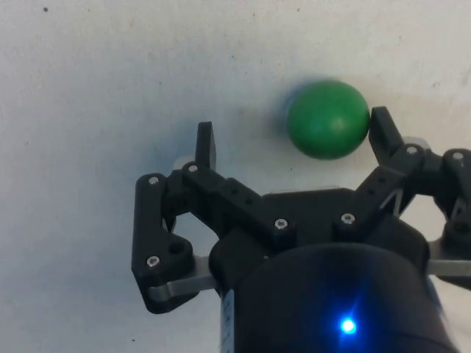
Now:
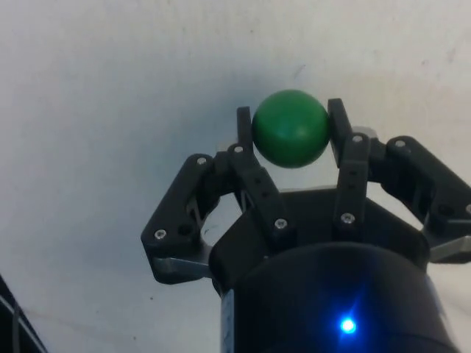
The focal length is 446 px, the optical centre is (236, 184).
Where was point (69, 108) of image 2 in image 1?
[20, 150]
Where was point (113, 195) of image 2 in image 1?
[81, 240]
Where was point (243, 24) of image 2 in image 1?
[223, 49]
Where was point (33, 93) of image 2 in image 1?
out of view
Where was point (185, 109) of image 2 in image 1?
[158, 145]
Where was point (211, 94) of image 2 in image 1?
[188, 128]
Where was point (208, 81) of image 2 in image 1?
[184, 115]
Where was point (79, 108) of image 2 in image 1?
[31, 149]
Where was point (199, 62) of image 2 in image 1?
[172, 93]
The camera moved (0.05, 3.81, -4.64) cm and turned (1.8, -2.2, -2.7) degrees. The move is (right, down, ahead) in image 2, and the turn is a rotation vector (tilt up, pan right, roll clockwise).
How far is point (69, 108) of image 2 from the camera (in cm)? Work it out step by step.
In image 1: (20, 150)
Lens distortion: small
Corrected for the turn = (20, 150) rotated by (-1.8, 2.2, 2.7) degrees = (43, 155)
Shift in y = 155 - 108 = 47 px
Pixels from centre = 155 - 184 = -29 px
Depth = (focal length * move down - pixels from centre * move ahead) / shift = (446 * 3.81 - (-29) * (-4.64)) / 47 = (1699.26 - 134.56) / 47 = 1564.7 / 47 = 33.3 cm
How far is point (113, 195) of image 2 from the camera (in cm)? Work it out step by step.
In image 1: (81, 240)
Lens distortion: small
Corrected for the turn = (81, 240) rotated by (-1.8, 2.2, 2.7) degrees = (97, 247)
Shift in y = 247 - 195 = 52 px
Pixels from centre = 247 - 184 = 63 px
Depth = (focal length * move down - pixels from centre * move ahead) / shift = (446 * 3.81 - 63 * (-4.64)) / 52 = (1699.26 - (-292.32)) / 52 = 1991.58 / 52 = 38.3 cm
